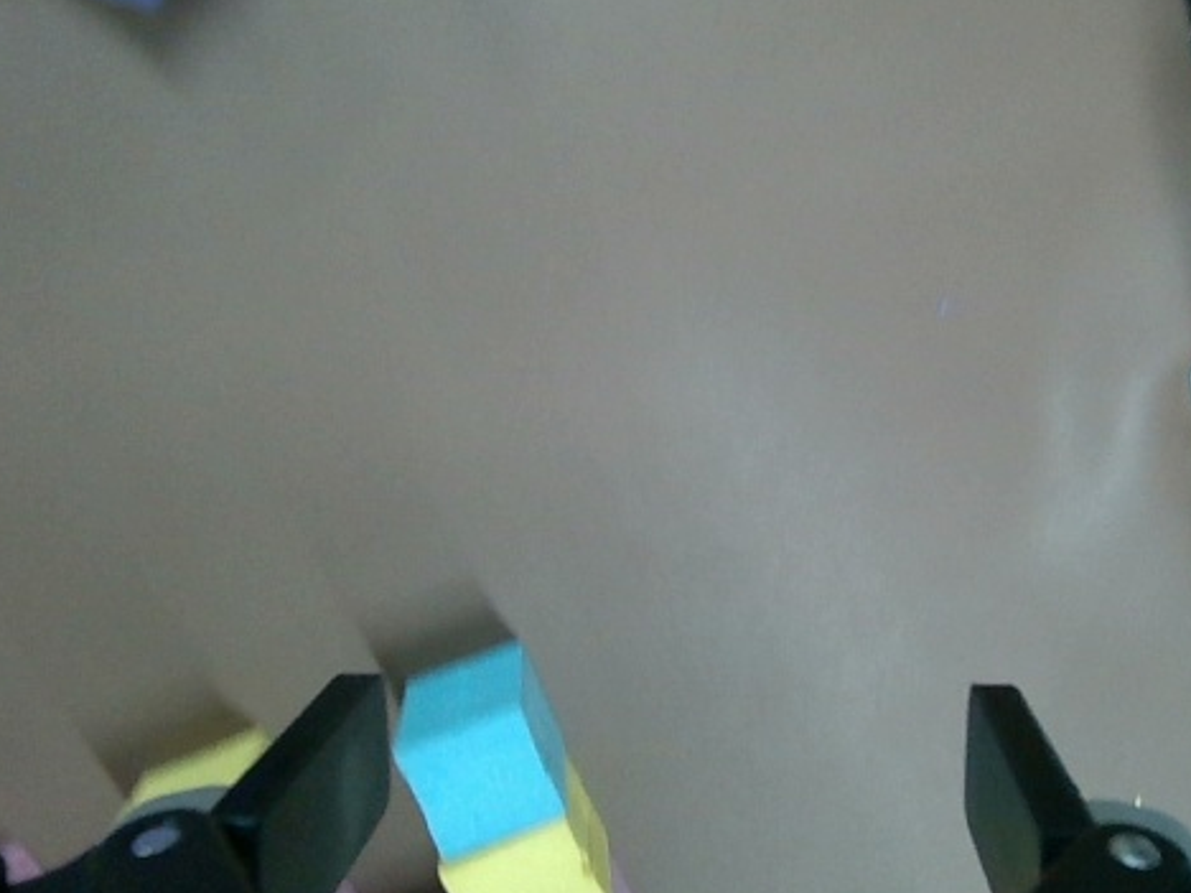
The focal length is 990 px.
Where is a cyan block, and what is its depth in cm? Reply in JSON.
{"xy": [482, 756], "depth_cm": 42.2}
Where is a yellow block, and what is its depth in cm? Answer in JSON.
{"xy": [538, 886], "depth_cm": 43.6}
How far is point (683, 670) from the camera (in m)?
0.504
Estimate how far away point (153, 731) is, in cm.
45.8
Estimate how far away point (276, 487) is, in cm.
44.4
